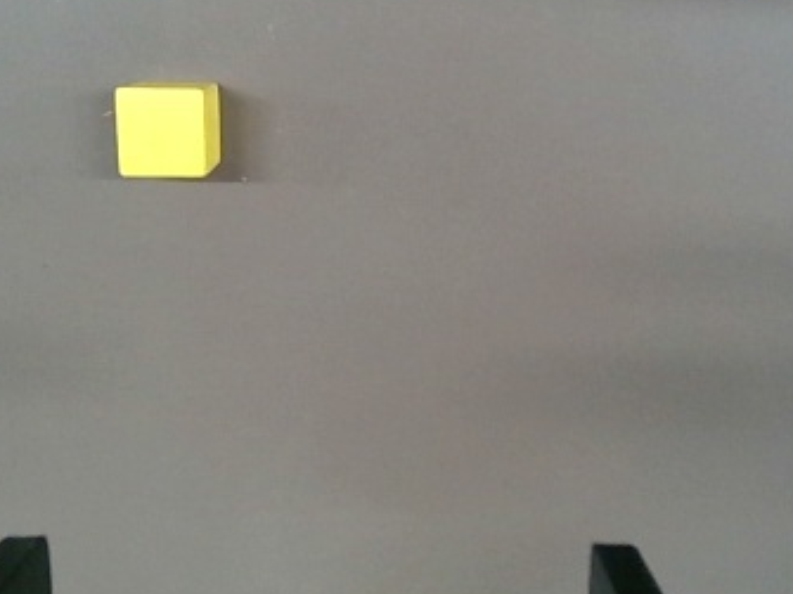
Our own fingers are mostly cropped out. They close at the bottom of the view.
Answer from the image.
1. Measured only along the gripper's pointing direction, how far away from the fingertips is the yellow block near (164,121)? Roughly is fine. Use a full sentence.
Looking down the gripper's axis, the fingertips are behind the yellow block near (164,121) by 14 inches.
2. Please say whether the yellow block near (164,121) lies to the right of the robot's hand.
No
